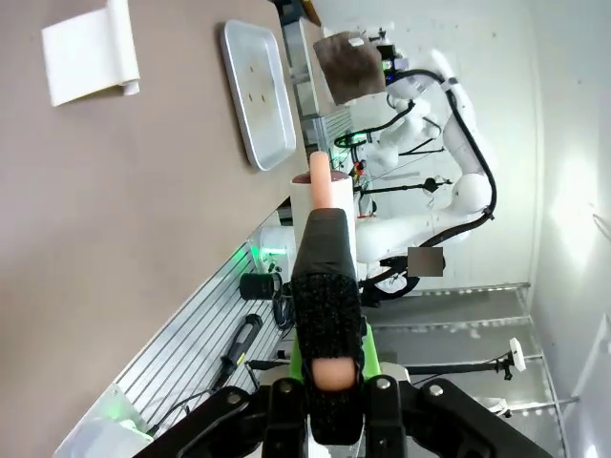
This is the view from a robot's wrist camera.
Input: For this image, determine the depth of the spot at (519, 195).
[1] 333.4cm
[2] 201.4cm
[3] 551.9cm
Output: [1]
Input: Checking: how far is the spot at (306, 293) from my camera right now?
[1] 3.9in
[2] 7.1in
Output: [1]
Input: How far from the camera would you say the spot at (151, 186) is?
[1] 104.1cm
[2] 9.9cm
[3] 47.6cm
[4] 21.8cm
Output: [3]
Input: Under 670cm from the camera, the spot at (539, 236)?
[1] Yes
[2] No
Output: [1]
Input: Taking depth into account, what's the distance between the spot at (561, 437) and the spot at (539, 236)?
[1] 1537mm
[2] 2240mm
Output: [2]
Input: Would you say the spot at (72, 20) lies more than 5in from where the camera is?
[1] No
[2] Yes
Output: [2]
